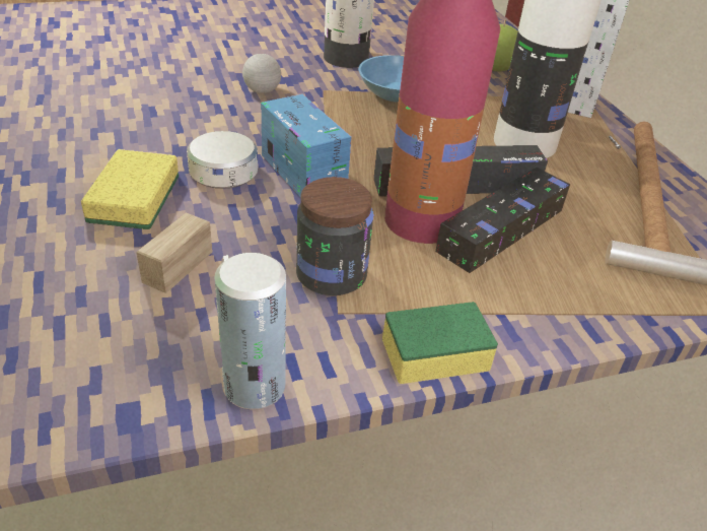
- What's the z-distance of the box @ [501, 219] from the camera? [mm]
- 743 millimetres
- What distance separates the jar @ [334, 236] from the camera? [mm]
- 634 millimetres
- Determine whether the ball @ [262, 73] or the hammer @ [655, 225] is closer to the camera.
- the hammer
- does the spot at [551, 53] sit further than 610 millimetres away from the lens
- yes
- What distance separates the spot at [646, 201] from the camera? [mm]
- 828 millimetres
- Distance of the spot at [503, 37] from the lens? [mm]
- 1094 millimetres
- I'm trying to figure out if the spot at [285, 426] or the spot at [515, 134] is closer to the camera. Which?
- the spot at [285, 426]
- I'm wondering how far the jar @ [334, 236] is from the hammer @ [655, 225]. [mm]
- 393 millimetres
